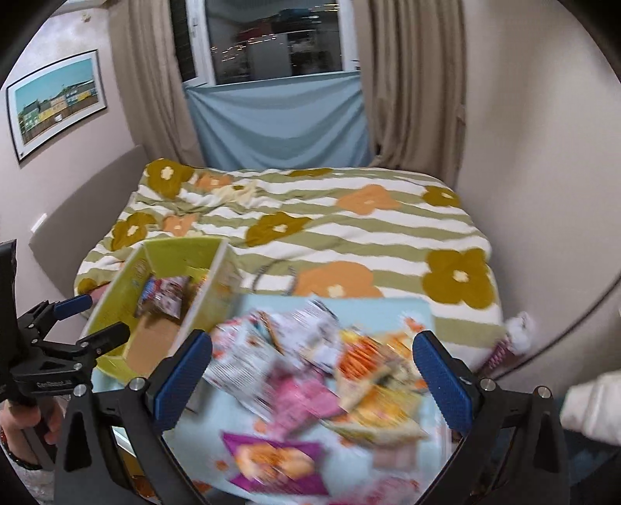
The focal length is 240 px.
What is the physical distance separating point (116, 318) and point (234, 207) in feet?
2.662

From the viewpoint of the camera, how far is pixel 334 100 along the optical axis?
47.75 inches

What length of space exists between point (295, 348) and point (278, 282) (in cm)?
41.5

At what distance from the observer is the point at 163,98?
98.8 centimetres

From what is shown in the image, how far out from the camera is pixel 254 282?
0.758 metres

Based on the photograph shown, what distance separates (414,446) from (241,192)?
46.42 inches

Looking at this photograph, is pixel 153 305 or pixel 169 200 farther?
pixel 169 200

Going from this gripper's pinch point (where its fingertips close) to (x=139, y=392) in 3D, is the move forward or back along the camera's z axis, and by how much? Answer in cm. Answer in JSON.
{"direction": "back", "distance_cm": 7.2}

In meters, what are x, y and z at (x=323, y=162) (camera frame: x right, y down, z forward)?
(0.087, -0.706, 1.536)

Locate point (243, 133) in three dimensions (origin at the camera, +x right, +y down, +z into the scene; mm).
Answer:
(-465, -895, 1407)

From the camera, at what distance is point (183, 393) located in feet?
0.240

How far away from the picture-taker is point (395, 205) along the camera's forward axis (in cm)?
96.8

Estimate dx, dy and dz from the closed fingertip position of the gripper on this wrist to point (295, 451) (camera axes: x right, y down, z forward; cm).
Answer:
(-2.0, 18.6, 9.0)

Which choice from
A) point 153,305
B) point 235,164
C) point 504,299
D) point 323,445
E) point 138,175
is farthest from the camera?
point 235,164

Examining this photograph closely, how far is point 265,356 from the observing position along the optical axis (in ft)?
0.939

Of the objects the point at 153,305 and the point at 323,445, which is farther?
the point at 153,305

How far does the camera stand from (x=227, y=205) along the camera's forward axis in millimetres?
1094

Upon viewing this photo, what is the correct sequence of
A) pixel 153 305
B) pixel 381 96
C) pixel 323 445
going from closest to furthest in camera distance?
pixel 323 445
pixel 153 305
pixel 381 96

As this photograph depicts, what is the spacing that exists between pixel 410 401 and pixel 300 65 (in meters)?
1.657

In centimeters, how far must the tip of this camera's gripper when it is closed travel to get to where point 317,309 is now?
25.4

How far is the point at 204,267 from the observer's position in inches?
19.31

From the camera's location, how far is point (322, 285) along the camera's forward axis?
720 millimetres

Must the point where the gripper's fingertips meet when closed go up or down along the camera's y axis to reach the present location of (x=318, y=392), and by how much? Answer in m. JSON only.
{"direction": "down", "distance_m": 0.130}

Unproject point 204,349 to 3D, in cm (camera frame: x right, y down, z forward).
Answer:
(-5.0, 3.9, 9.8)

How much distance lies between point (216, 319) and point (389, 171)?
119.6 centimetres

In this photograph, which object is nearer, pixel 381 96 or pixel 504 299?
pixel 504 299

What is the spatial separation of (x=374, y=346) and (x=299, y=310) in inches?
5.36
